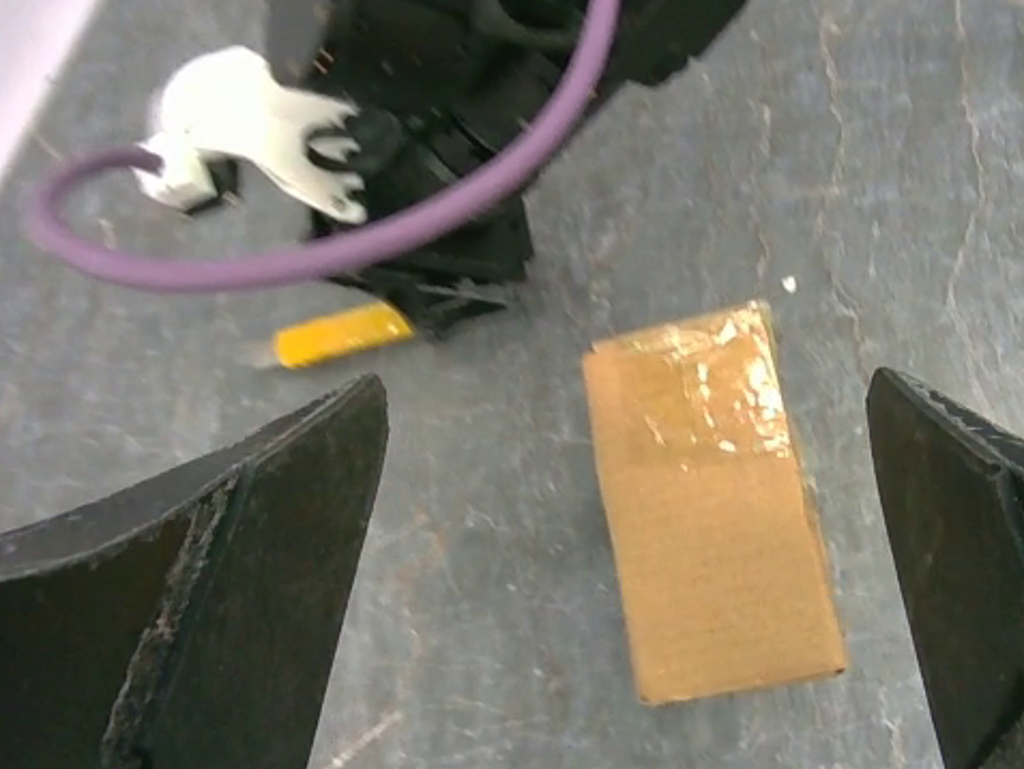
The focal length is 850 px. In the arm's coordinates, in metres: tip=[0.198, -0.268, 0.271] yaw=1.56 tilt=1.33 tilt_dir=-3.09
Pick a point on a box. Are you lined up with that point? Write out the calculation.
Box: at (720, 555)
Going straight down, the gripper lands at: (704, 480)
Gap right in the picture ≈ 0.003 m
Gap up in the picture ≈ -0.018 m
Picture right, in the arm's axes = (cos(yaw), sin(yaw)) = (cos(1.56), sin(1.56)) = (0.011, 1.000)
Picture up, in the arm's axes = (-sin(yaw), cos(yaw)) = (-1.000, 0.011)
Move = gap right × picture right + gap up × picture up = 0.003 × (0.011, 1.000) + (-0.018) × (-1.000, 0.011) = (0.018, 0.003) m
Target = tip + move = (0.198, -0.268) + (0.018, 0.003) = (0.216, -0.265) m
Distance to move = √(0.018² + 0.003²) = 0.018 m
Lined up (within 0.02 m)? 0.018 < 0.02, so yes
